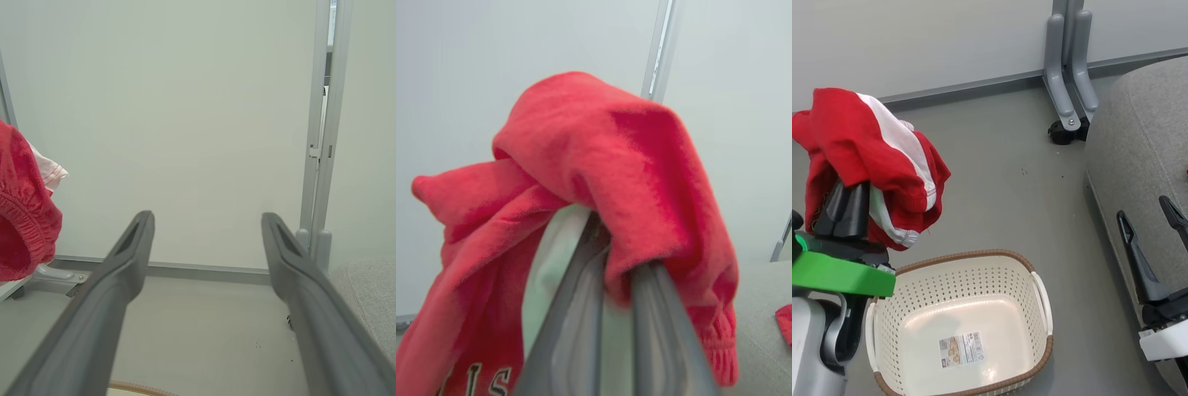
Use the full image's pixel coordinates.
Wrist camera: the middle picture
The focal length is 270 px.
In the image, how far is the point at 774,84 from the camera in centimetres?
99.6

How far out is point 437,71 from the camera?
1.858 feet

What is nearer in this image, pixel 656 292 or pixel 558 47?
pixel 656 292

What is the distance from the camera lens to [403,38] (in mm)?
524

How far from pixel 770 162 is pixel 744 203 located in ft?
0.70

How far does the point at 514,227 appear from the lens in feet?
0.28

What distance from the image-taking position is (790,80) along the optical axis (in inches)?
40.34

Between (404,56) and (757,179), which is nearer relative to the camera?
(404,56)

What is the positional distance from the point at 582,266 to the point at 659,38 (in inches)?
33.64

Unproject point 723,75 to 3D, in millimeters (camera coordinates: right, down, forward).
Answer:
(443, -422, 882)

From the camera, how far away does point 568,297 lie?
0.07 meters

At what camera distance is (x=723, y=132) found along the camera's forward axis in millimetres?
963

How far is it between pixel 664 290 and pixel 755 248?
1461mm

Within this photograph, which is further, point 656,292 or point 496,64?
point 496,64

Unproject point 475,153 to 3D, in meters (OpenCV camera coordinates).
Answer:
(-0.284, -0.107, 0.653)

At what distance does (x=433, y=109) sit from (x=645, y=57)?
1.864 ft

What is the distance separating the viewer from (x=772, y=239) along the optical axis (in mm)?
1324
